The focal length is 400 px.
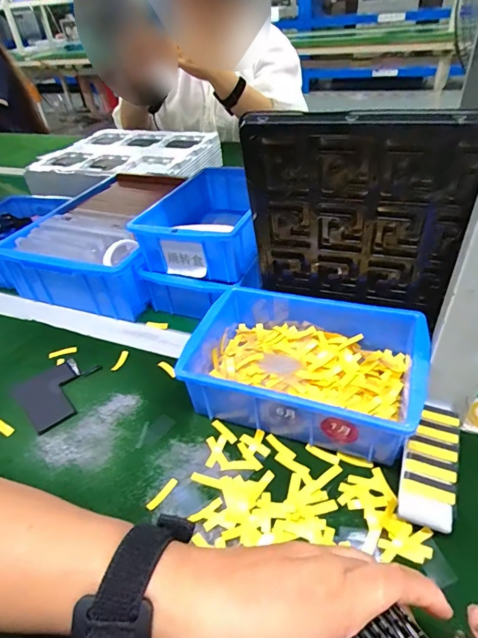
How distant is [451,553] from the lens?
27.1 cm

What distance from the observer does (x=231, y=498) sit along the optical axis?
1.016 feet

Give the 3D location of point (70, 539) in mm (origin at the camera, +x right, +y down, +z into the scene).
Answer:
(-84, 111, 199)

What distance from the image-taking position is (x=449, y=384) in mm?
321

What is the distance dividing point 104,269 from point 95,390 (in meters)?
0.14

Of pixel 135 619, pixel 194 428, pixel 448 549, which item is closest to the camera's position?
pixel 135 619

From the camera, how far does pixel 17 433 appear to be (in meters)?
0.38

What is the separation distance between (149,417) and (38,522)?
0.586 ft

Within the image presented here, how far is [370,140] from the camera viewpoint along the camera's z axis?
27.3 cm

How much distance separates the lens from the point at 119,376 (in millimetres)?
433

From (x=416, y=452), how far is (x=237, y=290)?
230 mm

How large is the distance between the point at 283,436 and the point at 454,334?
0.16m

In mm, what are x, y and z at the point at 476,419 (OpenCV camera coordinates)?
(207, 87, 346)

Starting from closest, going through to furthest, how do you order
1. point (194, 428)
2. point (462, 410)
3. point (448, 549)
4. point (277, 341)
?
point (448, 549), point (462, 410), point (194, 428), point (277, 341)

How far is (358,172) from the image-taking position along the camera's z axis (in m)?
0.30

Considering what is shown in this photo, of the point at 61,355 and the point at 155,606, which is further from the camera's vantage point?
the point at 61,355

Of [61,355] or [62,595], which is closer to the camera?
[62,595]

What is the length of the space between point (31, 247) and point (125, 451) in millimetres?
310

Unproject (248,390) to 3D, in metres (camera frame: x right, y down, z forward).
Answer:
(0.007, 0.057, 0.317)

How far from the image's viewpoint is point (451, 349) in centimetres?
30.0

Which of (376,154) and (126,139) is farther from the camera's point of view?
(126,139)

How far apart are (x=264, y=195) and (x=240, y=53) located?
147.3cm

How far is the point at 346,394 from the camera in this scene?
34.9 centimetres
